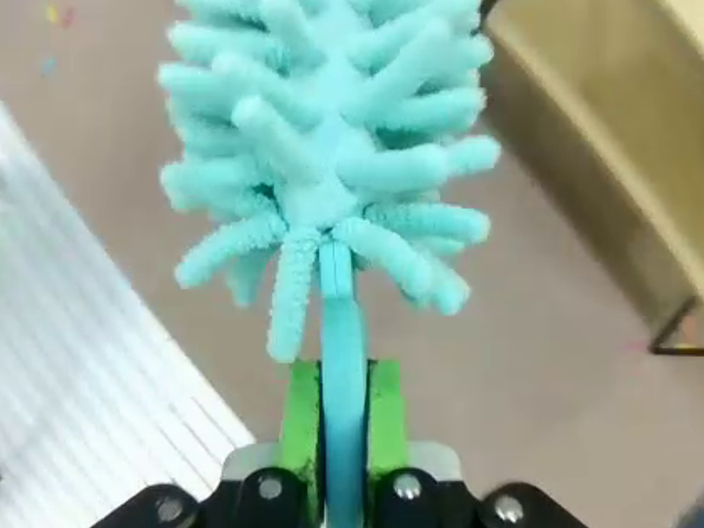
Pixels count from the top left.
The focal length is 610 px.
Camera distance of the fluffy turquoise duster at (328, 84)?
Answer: 0.113 meters
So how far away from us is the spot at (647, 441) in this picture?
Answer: 0.640 meters
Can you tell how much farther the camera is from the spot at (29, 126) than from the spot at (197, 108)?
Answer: 0.485 meters
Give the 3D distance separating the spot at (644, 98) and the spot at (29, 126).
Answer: 0.642 meters
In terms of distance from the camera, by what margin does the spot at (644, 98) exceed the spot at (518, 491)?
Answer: 0.407 meters
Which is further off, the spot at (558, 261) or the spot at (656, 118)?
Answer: the spot at (558, 261)
